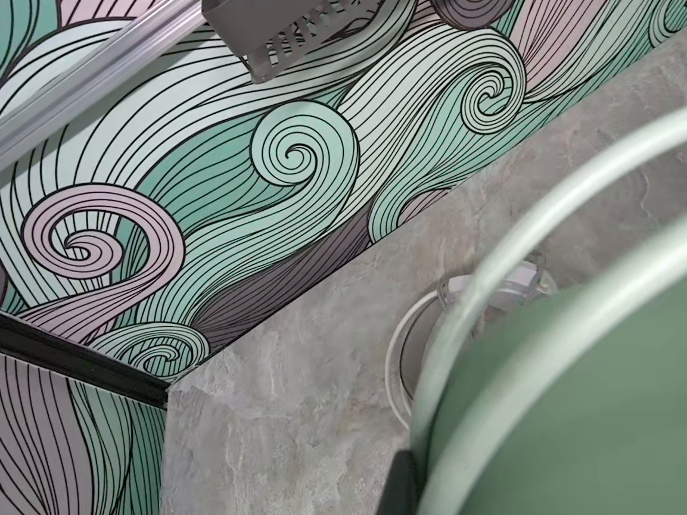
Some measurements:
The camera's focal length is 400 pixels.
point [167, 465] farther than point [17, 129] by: 19.4 centimetres
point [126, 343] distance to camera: 72.7 centimetres
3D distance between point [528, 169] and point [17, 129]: 61.1 centimetres
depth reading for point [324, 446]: 53.0 centimetres
